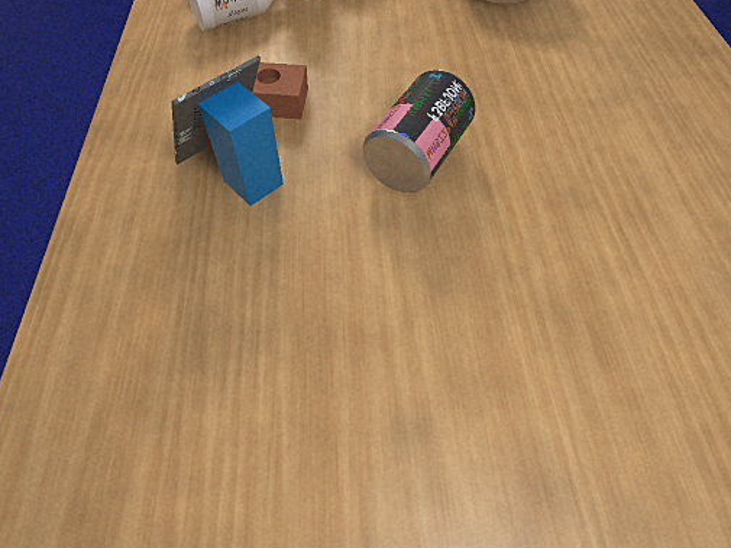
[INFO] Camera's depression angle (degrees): 60 degrees
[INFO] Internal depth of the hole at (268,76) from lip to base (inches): 0.5 in
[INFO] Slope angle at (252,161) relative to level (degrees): 90 degrees
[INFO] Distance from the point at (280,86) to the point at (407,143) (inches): 7.2 in
